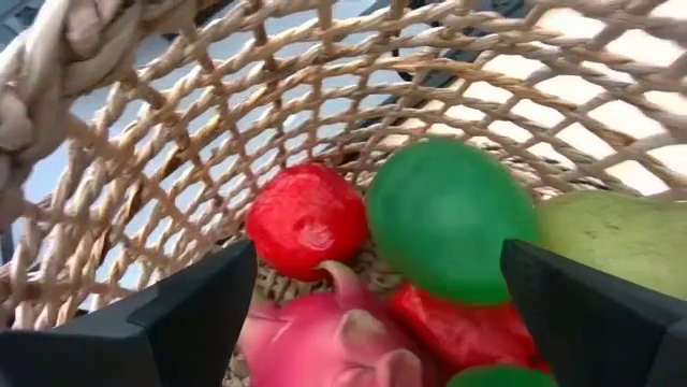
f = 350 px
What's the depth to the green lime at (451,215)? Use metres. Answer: approx. 0.145 m
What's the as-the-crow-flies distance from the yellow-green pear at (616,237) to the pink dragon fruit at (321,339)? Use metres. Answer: approx. 0.131 m
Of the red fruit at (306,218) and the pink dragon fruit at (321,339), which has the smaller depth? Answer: the pink dragon fruit
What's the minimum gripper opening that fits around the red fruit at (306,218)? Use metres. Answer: approx. 0.075 m
